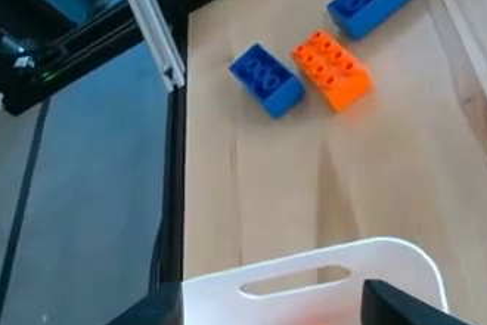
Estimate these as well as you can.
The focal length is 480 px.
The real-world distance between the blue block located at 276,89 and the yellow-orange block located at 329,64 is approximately 4.2 centimetres.
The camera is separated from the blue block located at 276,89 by 35.7 centimetres.
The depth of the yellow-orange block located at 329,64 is 34.2 centimetres.
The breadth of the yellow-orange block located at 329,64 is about 3.2 centimetres.
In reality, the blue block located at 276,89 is 3.1 centimetres wide.
